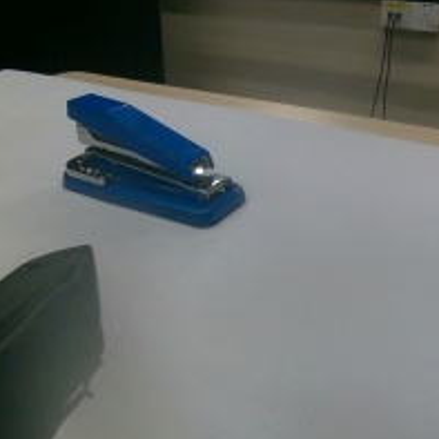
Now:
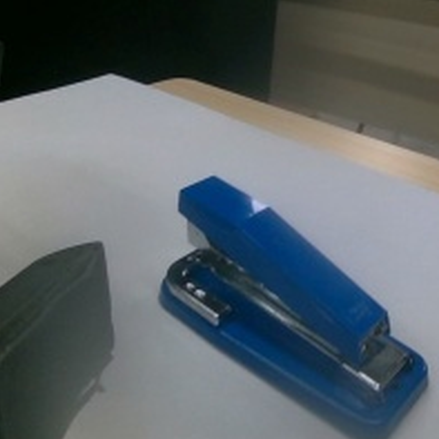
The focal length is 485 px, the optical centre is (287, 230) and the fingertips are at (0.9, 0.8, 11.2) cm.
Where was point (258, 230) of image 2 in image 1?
[122, 115]
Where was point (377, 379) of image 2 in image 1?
[206, 189]
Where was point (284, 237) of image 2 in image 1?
[139, 118]
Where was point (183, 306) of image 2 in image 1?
[78, 181]
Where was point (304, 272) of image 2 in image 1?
[153, 135]
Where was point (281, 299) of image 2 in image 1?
[143, 156]
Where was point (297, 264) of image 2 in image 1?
[149, 131]
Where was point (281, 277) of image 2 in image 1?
[138, 140]
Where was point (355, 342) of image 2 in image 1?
[188, 167]
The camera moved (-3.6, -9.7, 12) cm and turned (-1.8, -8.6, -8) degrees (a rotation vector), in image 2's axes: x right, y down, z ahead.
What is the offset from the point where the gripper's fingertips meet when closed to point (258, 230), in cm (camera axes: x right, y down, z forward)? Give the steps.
Same point in image 1: (122, 115)
Lens distortion: small
Without the rotation = (122, 115) rotated by (1.8, 8.6, 8) degrees = (216, 87)
Shift in y = 87 - 230 = -143 px
Pixels from centre = 87 - 230 = -143 px
Depth = (focal length * move down - pixels from centre * move ahead) / shift = (485 * (-9.7) - (-143) * 12) / (-143) = (-4704.5 - (-1716)) / (-143) = -2988.5 / (-143) = 20.9 cm
Right of the camera = (x - centre x) * depth / focal length = (258 - 287) * 20.9 / 485 = -1.2 cm
Down from the camera = (y - centre y) * depth / focal length = (230 - 230) * 20.9 / 485 = 0.0 cm
From the fingertips = (right, down, depth) - fingertips = (-1.2, 0.0, 20.9) - (0.9, 0.8, 11.2) = (-2.1, -0.8, 9.7) cm
Between the fingers? no
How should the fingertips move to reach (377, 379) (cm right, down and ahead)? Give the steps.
Same point in image 1: (206, 189)
Lens distortion: small
Without the rotation = (206, 189) rotated by (1.8, 8.6, 8) degrees = (287, 169)
Shift in y = 169 - 379 = -210 px
Pixels from centre = 169 - 230 = -61 px
Depth = (focal length * move down - pixels from centre * move ahead) / shift = (485 * (-9.7) - (-61) * 12) / (-210) = (-4704.5 - (-732)) / (-210) = -3972.5 / (-210) = 18.9 cm
Right of the camera = (x - centre x) * depth / focal length = (377 - 287) * 18.9 / 485 = 3.5 cm
Down from the camera = (y - centre y) * depth / focal length = (379 - 230) * 18.9 / 485 = 5.8 cm
From the fingertips = (right, down, depth) - fingertips = (3.5, 5.8, 18.9) - (0.9, 0.8, 11.2) = (2.6, 5.0, 7.7) cm
Between the fingers? no
